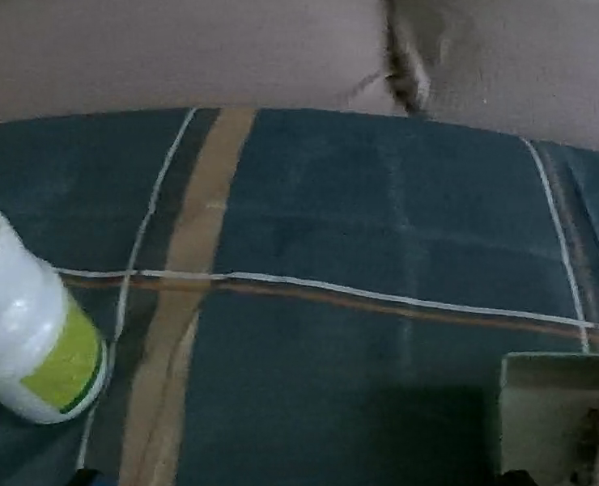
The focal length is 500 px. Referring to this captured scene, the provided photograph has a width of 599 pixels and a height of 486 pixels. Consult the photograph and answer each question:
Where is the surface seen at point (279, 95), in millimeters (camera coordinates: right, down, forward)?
(-15, -116, 378)

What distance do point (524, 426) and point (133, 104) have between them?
1.142 feet

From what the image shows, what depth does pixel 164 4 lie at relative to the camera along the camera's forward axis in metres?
0.493

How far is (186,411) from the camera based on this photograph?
20.0cm

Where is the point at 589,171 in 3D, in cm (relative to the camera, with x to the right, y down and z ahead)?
(19.8, -5.8, 30.0)

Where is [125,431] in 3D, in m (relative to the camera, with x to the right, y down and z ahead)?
(-0.076, 0.079, 0.195)

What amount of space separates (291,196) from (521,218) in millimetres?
132

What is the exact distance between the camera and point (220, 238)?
25.7 centimetres

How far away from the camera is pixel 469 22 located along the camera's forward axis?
45.4 centimetres

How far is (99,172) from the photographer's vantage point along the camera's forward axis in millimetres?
301

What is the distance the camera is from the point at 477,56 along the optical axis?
1.352 feet

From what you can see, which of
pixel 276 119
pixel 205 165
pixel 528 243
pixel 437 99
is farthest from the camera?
pixel 437 99

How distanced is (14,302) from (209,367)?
0.092 meters

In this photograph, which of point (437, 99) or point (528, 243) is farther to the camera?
point (437, 99)

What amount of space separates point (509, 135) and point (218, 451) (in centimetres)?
28.0

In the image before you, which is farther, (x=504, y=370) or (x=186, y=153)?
(x=186, y=153)

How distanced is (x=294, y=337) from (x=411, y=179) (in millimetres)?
124

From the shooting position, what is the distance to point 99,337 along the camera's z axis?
0.698ft

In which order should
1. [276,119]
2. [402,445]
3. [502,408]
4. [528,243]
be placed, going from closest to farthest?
[502,408] < [402,445] < [528,243] < [276,119]

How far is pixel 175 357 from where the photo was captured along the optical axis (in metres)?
0.217

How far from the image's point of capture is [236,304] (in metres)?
0.232

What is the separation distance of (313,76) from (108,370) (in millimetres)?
289
